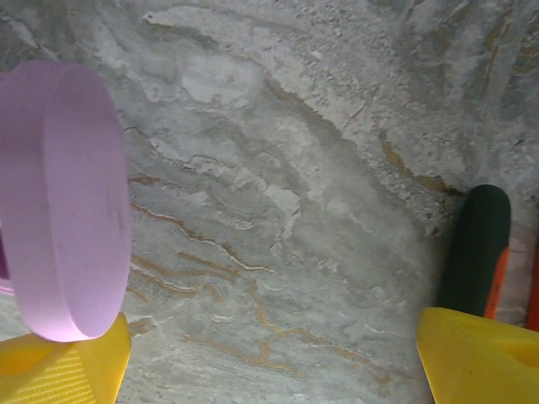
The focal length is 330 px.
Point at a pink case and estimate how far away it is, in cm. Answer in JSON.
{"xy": [66, 216], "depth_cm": 5.9}
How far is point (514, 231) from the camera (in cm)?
12.3
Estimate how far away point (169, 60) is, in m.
0.098
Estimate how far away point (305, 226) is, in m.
0.114
